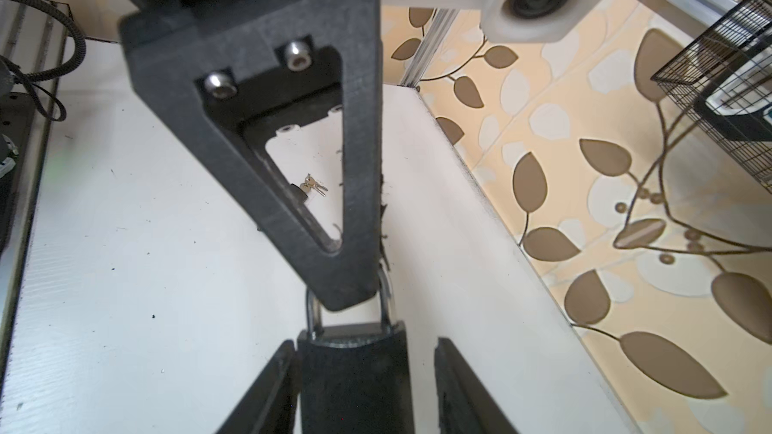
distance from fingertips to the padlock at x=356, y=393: 1.7cm
